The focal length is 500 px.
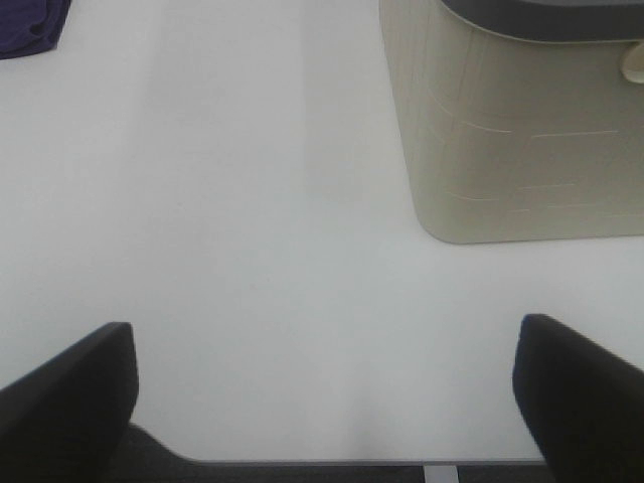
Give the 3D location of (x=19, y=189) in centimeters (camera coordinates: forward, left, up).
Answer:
(42.1, 25.1, 2.9)

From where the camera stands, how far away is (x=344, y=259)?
38.9 centimetres

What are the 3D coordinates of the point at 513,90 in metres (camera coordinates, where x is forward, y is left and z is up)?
(0.252, -0.095, 0.067)

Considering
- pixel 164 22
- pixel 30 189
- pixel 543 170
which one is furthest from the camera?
pixel 164 22

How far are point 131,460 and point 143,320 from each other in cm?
9.1

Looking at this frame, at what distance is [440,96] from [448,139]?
0.028 meters

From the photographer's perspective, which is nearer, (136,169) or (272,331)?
(272,331)

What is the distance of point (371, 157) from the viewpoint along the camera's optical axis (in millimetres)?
446

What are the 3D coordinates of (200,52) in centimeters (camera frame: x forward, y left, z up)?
(52.0, 12.5, 17.6)

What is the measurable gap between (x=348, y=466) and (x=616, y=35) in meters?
0.270

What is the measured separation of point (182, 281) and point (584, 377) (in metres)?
0.321

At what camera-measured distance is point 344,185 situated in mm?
429

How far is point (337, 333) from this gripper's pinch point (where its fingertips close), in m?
0.240

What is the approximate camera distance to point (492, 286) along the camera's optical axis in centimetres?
37.8

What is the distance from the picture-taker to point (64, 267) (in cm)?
38.2

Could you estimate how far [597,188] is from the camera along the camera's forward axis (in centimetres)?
33.4

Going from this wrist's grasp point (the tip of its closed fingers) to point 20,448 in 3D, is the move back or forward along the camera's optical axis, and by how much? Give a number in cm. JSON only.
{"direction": "back", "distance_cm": 4.4}

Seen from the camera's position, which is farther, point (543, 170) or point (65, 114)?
point (65, 114)

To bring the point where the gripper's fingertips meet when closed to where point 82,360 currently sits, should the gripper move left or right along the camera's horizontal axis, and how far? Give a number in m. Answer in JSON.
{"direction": "left", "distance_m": 0.046}

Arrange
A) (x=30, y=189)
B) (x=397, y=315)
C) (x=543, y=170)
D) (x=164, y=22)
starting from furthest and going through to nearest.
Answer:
(x=164, y=22) → (x=30, y=189) → (x=397, y=315) → (x=543, y=170)

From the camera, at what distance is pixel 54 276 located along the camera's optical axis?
14.86 inches

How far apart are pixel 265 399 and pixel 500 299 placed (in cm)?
18.3

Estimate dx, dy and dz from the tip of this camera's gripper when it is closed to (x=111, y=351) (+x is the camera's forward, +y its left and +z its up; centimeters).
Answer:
(-1.5, 4.4, 0.5)

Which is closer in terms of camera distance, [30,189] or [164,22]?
[30,189]

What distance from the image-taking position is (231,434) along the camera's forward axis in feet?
1.044

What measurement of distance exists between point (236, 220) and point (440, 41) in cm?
21.4

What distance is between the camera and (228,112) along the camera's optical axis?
47.4 centimetres
